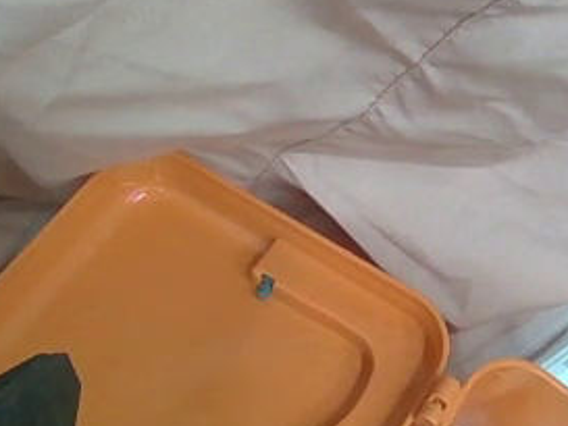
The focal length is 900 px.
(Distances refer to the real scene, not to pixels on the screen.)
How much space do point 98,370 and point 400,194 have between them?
13.7 cm

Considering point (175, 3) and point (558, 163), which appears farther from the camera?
point (558, 163)

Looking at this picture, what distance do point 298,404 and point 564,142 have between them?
0.147 m

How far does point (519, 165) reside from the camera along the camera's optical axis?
0.362 metres

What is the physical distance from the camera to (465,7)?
254 mm

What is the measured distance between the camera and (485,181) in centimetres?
36.5

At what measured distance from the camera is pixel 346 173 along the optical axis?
0.359m

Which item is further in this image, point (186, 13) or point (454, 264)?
point (454, 264)

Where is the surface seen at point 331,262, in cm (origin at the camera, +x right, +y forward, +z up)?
(1.9, 35.0, -2.0)

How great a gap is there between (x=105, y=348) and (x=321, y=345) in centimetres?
8.2

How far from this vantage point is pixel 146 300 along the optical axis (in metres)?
0.351

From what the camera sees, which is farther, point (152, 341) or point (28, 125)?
point (152, 341)

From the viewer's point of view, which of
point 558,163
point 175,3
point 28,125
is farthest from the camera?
point 558,163

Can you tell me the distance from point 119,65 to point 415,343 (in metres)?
0.151

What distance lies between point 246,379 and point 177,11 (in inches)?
5.71

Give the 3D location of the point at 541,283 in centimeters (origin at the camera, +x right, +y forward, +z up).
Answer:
(11.5, 39.1, -3.2)

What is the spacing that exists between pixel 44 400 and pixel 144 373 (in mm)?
207

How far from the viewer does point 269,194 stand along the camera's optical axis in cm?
37.5

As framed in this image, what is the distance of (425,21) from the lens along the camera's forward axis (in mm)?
260

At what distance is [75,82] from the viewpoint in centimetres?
26.8

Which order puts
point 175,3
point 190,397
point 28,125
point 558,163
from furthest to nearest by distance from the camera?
point 558,163 → point 190,397 → point 28,125 → point 175,3

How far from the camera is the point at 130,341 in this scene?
1.126 ft

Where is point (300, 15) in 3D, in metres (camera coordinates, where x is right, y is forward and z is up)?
(0.005, 0.261, 0.056)
